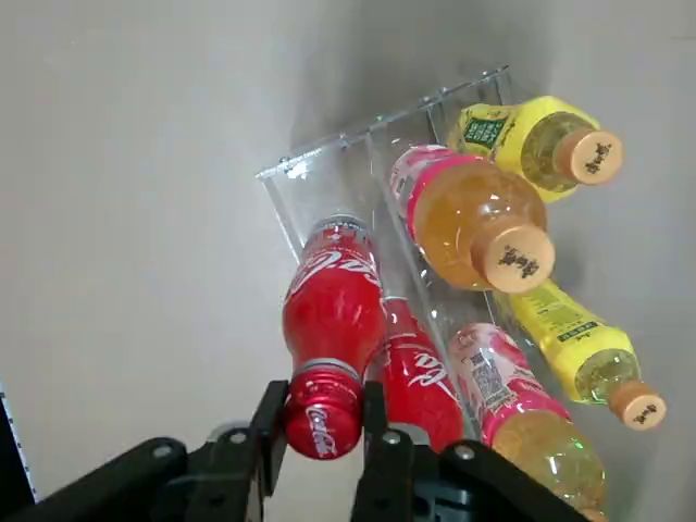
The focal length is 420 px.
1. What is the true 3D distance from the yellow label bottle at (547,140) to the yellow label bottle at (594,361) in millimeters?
distance from the yellow label bottle at (547,140) to the yellow label bottle at (594,361) is roughly 175 mm
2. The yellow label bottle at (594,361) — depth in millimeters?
In camera coordinates, the yellow label bottle at (594,361) has a depth of 318 mm.
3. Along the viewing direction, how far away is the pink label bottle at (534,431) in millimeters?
The pink label bottle at (534,431) sits 281 mm from the camera.
